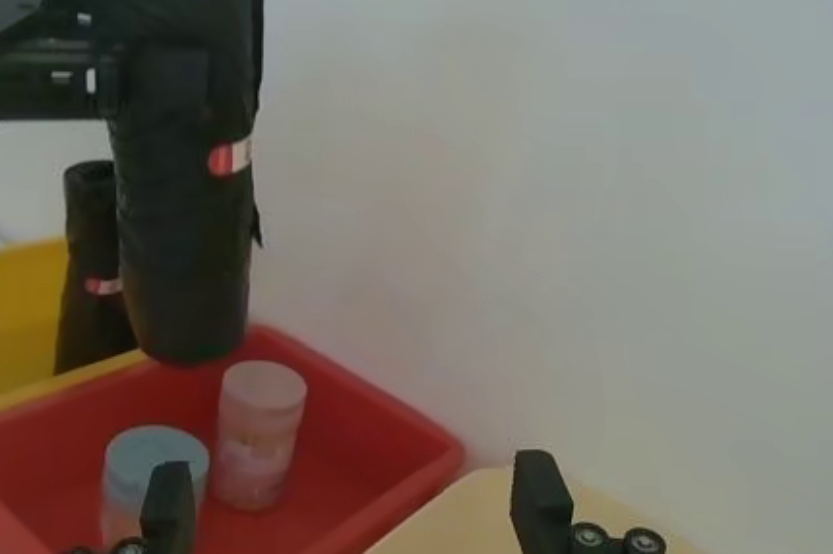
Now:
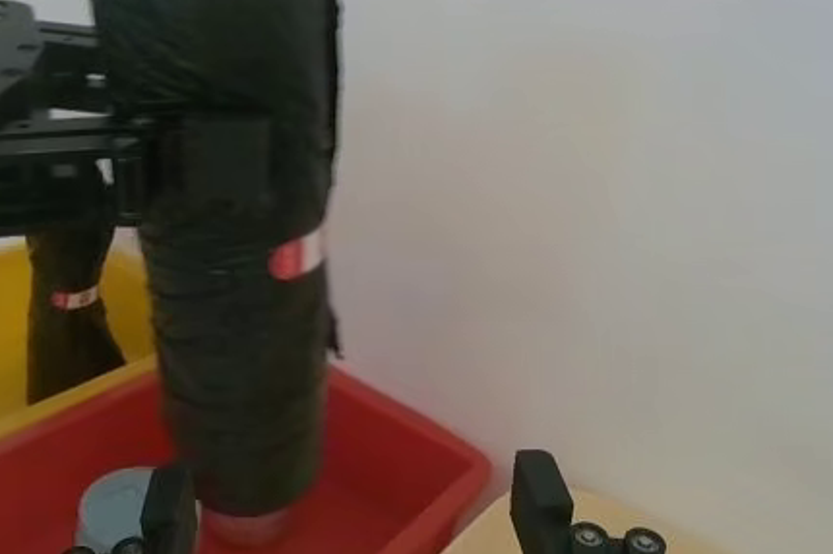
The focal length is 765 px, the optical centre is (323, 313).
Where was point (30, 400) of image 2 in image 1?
[57, 370]
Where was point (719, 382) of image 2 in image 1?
[654, 385]
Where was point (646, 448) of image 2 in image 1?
[592, 441]
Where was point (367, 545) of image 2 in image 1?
[347, 516]
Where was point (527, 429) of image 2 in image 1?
[493, 421]
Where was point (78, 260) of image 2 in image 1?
[106, 248]
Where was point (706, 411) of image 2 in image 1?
[642, 410]
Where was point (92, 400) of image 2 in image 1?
[115, 371]
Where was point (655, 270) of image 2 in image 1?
[604, 286]
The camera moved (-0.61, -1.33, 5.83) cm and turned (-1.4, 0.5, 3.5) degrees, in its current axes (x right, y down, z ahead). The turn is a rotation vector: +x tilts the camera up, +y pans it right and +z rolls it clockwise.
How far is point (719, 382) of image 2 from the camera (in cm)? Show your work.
Same point in image 1: (654, 385)
Lens distortion: small
With the camera's turn undone = (654, 385) rotated by (1.4, -0.5, -3.5) degrees = (649, 346)
Disparity in x = 649 − 719 = -70 px
Pixels from centre = 649 − 323 = 326 px
Depth = (focal length × move right − pixels from centre × move ahead) / disparity = (765 × (-0.61) − 326 × 5.83) / (-70) = (-466.65 − 1900.58) / (-70) = -2367.23 / (-70) = 33.8 cm
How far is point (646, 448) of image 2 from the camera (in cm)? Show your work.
Same point in image 1: (592, 441)
Lens distortion: small
With the camera's turn undone = (592, 441) rotated by (1.4, -0.5, -3.5) degrees = (590, 405)
Disparity in x = 590 − 646 = -56 px
Pixels from centre = 590 − 323 = 267 px
Depth = (focal length × move right − pixels from centre × move ahead) / disparity = (765 × (-0.61) − 267 × 5.83) / (-56) = (-466.65 − 1556.61) / (-56) = -2023.26 / (-56) = 36.1 cm
